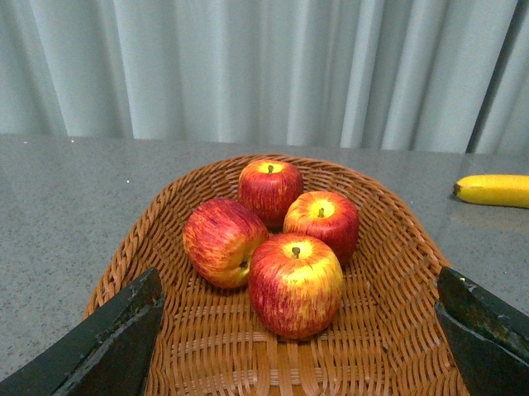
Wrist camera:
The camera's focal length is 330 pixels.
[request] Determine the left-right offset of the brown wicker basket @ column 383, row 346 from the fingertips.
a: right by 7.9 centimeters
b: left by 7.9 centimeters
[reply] a: right by 7.9 centimeters
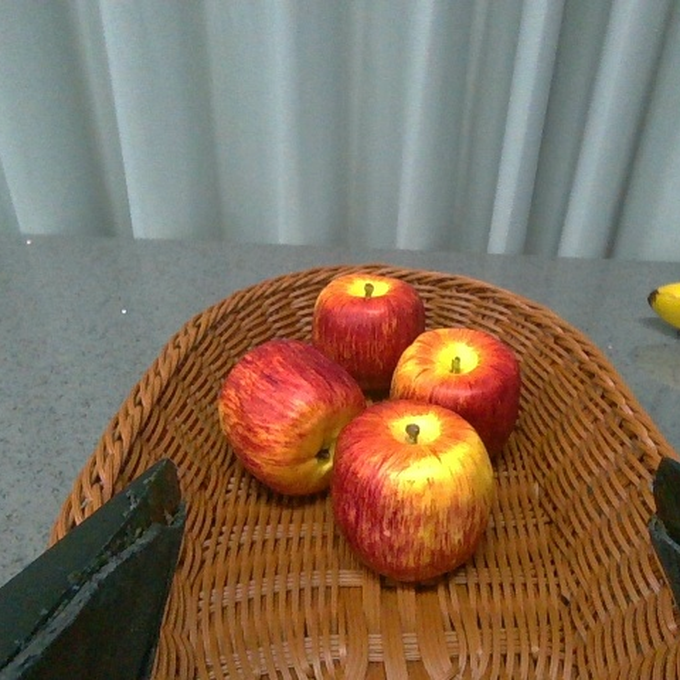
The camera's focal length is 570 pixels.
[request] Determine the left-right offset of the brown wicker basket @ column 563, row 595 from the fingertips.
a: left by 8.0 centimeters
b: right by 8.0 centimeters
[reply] b: right by 8.0 centimeters
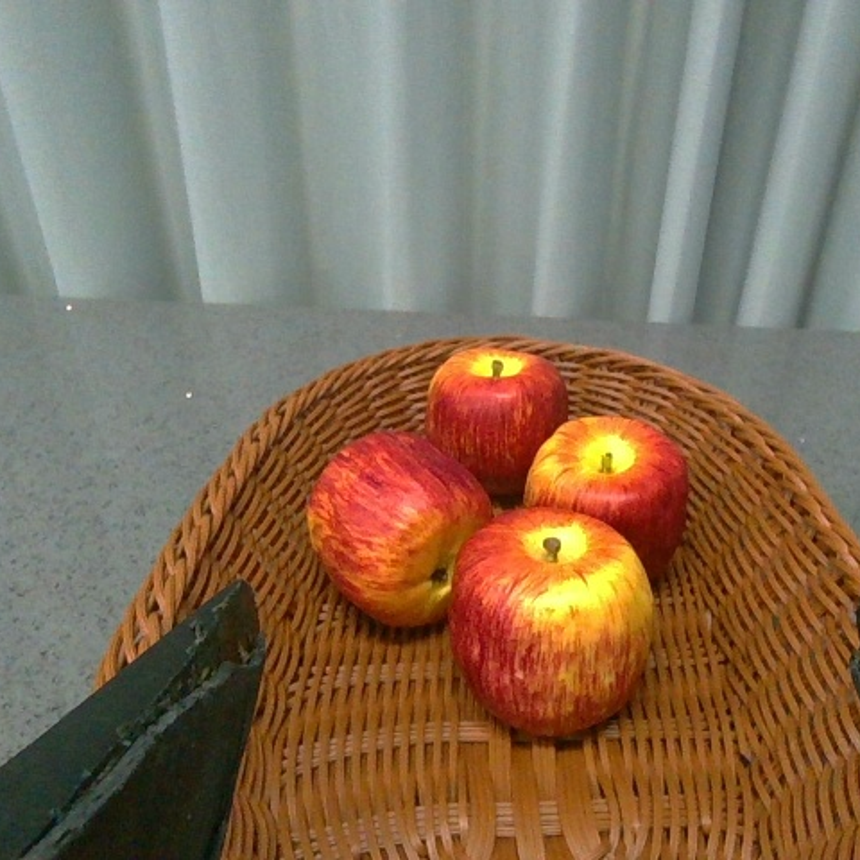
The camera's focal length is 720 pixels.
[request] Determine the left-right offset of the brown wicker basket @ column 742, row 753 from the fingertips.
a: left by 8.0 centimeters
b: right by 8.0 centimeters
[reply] b: right by 8.0 centimeters
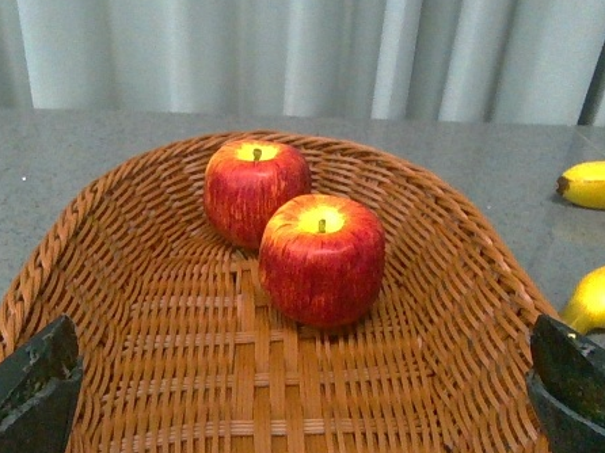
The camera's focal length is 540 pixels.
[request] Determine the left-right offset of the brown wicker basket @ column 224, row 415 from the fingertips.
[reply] Left by 1.9 centimeters
